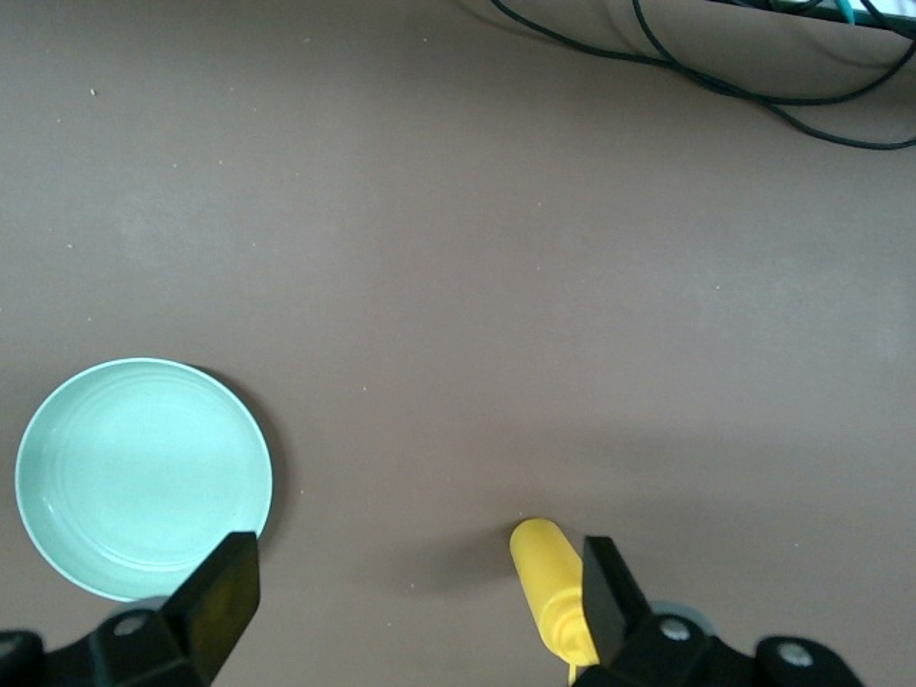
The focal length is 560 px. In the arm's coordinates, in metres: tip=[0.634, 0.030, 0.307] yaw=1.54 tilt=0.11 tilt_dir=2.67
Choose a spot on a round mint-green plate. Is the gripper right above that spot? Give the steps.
Round mint-green plate: pixel (145, 461)
Where the gripper would land: (428, 409)
Offset right in the image ≈ -0.236 m
Offset up in the image ≈ -0.039 m
Image right, in the arm's axes = (cos(yaw), sin(yaw)) = (cos(1.54), sin(1.54)) = (0.031, 1.000)
Image up, in the arm's axes = (-sin(yaw), cos(yaw)) = (-1.000, 0.031)
Move = offset right × image right + offset up × image up = -0.236 × (0.031, 1.000) + (-0.039) × (-1.000, 0.031) = (0.032, -0.237) m
Goal = tip + move = (0.634, 0.030) + (0.032, -0.237) = (0.666, -0.207) m
Distance to move = √(0.032² + (-0.237)²) = 0.239 m
Lined up (within 0.02 m)? 0.239 ≥ 0.02, so no
